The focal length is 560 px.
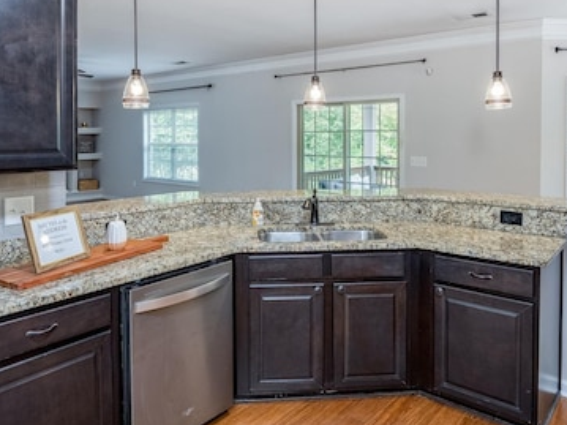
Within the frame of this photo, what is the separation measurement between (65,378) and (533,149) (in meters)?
5.09

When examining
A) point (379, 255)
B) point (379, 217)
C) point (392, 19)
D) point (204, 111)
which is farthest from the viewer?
point (204, 111)

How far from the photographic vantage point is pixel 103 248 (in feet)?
8.49

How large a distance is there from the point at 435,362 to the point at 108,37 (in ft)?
17.2

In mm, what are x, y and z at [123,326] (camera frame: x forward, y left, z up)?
(2219, 637, -454)

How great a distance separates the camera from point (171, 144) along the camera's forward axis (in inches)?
369

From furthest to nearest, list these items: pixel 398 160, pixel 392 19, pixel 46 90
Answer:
pixel 398 160 → pixel 392 19 → pixel 46 90

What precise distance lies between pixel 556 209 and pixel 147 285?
2156mm

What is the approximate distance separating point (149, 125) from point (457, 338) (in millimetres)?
7925

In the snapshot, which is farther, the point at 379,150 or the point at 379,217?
the point at 379,150

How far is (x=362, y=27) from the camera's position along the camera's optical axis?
582cm

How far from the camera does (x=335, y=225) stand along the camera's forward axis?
3.43 meters

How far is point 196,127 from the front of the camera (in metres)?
8.87

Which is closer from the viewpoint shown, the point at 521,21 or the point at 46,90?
the point at 46,90

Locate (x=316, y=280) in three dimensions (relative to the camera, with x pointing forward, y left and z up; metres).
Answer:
(2.86, -0.17, -0.35)

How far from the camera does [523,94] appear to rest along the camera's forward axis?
18.8 feet

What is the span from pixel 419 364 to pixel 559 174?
3643 mm

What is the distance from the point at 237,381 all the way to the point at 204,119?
6.31 metres

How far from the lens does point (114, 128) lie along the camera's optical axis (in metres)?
10.4

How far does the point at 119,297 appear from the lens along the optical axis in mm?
2202

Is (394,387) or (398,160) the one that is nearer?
(394,387)

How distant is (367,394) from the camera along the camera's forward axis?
9.81 ft

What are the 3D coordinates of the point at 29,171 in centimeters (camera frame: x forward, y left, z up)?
(212, 97, 16)
